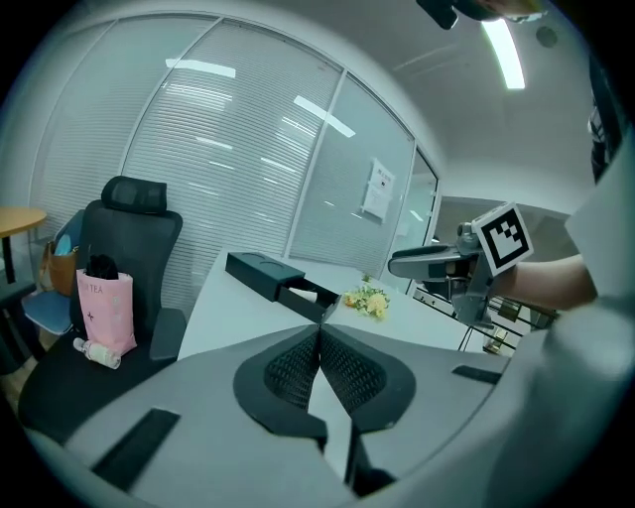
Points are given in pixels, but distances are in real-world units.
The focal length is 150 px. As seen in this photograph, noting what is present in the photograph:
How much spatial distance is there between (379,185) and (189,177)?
1.468 metres

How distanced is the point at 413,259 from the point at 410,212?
6.557ft

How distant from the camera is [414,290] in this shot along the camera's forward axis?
7.298 ft

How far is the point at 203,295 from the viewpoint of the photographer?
1.023 ft

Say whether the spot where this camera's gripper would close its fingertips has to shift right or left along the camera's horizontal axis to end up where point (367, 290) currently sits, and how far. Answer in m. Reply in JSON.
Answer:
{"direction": "right", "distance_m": 0.168}

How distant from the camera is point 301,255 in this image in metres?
1.070

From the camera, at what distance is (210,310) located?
0.274 m

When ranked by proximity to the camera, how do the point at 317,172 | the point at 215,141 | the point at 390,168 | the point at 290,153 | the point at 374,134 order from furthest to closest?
the point at 390,168 → the point at 374,134 → the point at 317,172 → the point at 290,153 → the point at 215,141

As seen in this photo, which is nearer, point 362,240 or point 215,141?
point 215,141

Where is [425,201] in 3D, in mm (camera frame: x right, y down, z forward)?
(1655, -784, 1954)

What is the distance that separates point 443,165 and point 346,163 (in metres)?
2.335

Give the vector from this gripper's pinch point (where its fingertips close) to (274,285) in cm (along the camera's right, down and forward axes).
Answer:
(-12.4, 3.4, 27.9)

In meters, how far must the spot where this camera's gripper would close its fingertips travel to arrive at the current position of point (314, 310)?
0.261

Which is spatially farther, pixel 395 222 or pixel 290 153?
pixel 395 222

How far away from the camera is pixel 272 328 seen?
0.289m

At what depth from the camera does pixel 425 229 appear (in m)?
2.101

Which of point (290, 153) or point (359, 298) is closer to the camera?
point (359, 298)

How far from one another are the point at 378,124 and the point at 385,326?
1.691m

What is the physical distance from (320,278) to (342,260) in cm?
57.8

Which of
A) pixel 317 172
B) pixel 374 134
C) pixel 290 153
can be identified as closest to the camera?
pixel 290 153

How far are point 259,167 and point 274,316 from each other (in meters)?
0.839

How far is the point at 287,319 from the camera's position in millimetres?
336

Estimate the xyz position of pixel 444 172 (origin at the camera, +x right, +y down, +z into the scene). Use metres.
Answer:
(2.262, -1.446, 2.017)

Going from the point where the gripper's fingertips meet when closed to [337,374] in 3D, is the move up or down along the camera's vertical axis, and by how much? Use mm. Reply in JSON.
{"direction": "down", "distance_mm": 27}

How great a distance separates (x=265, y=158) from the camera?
2.594ft

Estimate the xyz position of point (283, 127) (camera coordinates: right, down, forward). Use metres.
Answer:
(-0.218, -0.802, 0.782)

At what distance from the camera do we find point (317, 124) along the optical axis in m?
0.881
